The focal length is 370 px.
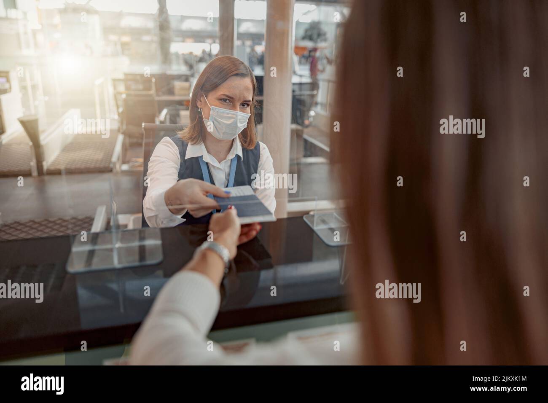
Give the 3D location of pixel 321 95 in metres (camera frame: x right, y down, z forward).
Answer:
(0.18, -0.40, 1.39)

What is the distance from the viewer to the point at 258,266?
3.83 feet

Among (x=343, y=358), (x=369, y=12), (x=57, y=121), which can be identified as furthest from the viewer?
(x=57, y=121)

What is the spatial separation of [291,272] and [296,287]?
2.5 inches

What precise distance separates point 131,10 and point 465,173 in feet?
3.30

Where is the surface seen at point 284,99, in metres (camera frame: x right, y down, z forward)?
(0.04, -0.40, 1.43)

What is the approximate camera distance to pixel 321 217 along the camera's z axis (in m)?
1.45

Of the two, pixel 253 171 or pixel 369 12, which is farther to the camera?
pixel 253 171

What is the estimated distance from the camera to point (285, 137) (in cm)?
143

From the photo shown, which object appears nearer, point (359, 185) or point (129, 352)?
point (359, 185)

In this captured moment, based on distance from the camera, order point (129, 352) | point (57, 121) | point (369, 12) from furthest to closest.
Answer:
point (57, 121), point (129, 352), point (369, 12)

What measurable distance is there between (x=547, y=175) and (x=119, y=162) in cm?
117

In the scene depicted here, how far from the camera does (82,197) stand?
3.99 ft

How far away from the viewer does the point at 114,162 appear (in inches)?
48.8

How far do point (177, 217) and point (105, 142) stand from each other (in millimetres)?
348

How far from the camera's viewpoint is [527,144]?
0.55m

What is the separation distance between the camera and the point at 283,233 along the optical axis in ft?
4.46

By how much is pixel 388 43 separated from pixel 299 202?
3.23 ft

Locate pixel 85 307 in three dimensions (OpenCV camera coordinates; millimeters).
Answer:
(-503, 281, 979)

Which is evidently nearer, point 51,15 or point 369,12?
point 369,12

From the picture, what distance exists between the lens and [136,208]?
1230 mm

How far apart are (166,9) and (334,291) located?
98 centimetres

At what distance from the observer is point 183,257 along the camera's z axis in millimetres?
1155
